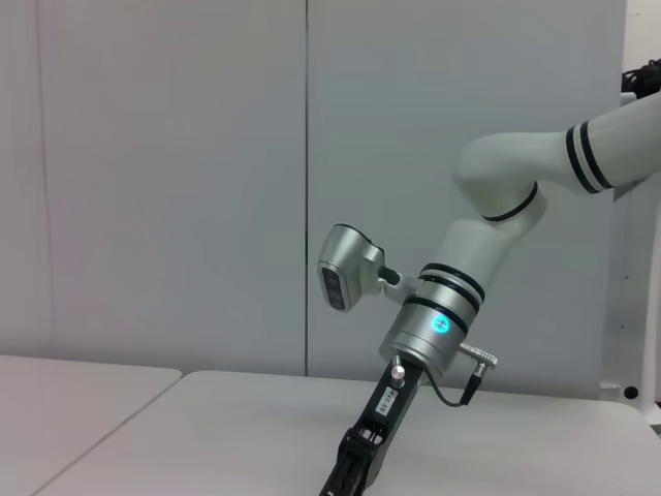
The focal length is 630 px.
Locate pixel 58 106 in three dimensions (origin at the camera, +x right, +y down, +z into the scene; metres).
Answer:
(-0.353, -0.192, 0.846)

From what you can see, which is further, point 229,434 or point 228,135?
point 228,135

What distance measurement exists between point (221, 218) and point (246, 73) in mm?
190

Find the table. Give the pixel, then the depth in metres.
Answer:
(208, 424), 0.692 metres

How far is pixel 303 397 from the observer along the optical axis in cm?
77.2

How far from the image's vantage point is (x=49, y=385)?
79.8 cm

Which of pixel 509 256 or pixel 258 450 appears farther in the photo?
pixel 509 256

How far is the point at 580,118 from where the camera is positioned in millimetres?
752

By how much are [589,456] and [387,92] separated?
464 mm

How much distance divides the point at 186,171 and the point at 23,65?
0.845 feet

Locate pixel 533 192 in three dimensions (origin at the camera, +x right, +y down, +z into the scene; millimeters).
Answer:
(181, -51, 547)

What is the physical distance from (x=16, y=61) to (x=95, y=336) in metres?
0.387

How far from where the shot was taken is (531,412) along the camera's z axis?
2.407 ft

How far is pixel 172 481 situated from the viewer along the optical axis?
1.873 feet

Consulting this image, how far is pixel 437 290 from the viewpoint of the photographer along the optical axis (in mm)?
526

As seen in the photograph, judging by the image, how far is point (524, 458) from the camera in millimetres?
621

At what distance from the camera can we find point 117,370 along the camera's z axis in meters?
0.858
